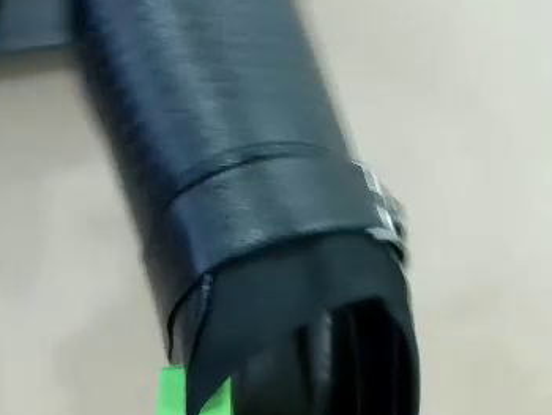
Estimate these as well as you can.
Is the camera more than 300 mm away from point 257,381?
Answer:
nope
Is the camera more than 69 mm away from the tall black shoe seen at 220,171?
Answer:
yep
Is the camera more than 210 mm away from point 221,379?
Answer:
nope
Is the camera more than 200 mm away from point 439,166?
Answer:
yep
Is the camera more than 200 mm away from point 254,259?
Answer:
nope
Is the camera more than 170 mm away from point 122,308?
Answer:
yep
